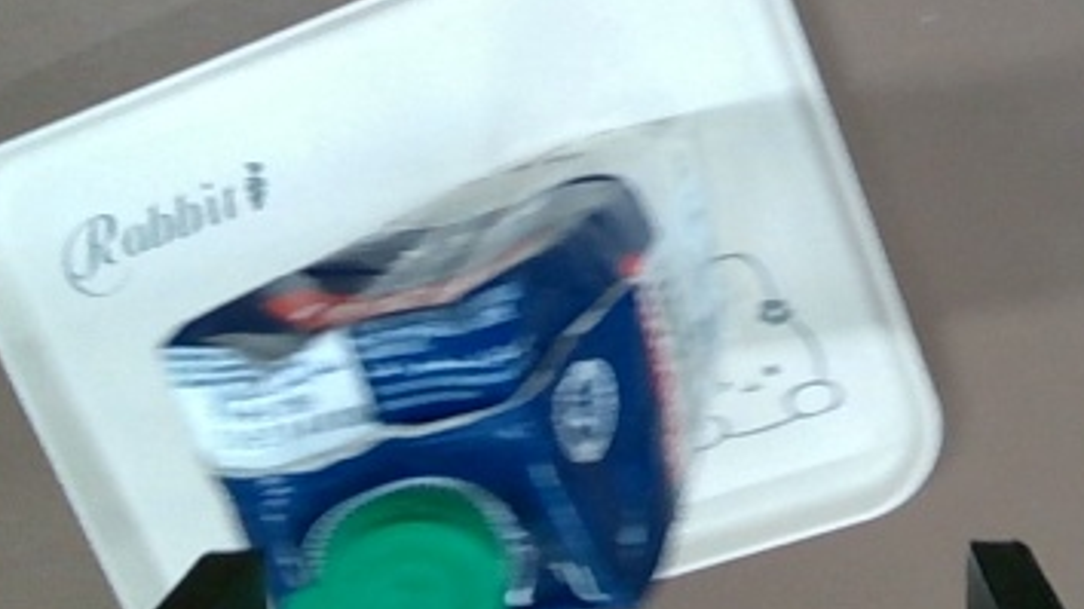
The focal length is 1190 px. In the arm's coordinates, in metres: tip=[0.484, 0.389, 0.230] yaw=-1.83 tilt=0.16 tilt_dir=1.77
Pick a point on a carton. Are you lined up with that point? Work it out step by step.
Carton: at (479, 420)
Where the gripper would land: (756, 188)
Offset right in the picture ≈ -0.027 m
Offset up in the picture ≈ 0.011 m (measured parallel to the ground, though from here the point appears below the landing spot)
Picture right, in the arm's axes = (cos(yaw), sin(yaw)) = (cos(-1.83), sin(-1.83)) = (-0.256, -0.967)
Picture up, in the arm's axes = (-sin(yaw), cos(yaw)) = (0.967, -0.256)
Move = offset right · picture right + offset up · picture up = -0.027 · (-0.256, -0.967) + 0.011 · (0.967, -0.256) = (0.018, 0.023) m
New position = tip + move = (0.484, 0.389) + (0.018, 0.023) = (0.502, 0.412) m
Length of the move = √(0.018² + 0.023²) = 0.029 m
Lined up (within 0.02 m)? 0.029 ≥ 0.02, so no
